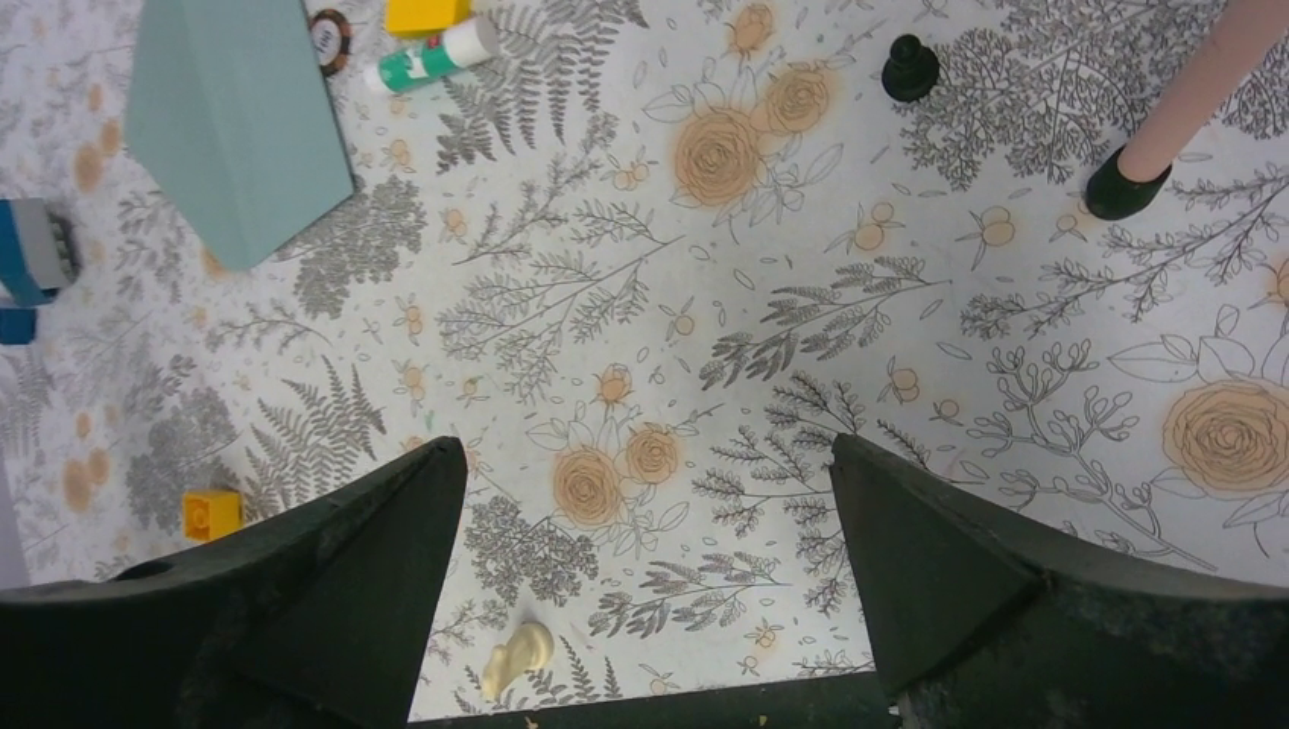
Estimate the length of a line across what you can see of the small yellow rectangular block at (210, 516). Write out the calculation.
Physical span ≈ 3.8 cm
Edges: (183, 516), (240, 516)
Apparent span = 240 - 183 = 57 px
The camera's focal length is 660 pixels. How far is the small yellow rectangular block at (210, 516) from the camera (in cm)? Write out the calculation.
Distance from the camera = focal length × physical span / apparent span = 660 × 3.8 / 57 = 44.0 cm
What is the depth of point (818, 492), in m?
0.28
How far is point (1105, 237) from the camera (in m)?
0.23
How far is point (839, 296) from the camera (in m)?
0.28
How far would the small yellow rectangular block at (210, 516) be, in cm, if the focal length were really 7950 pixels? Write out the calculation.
Distance from the camera = focal length × physical span / apparent span = 7950 × 3.8 / 57 = 530.0 cm
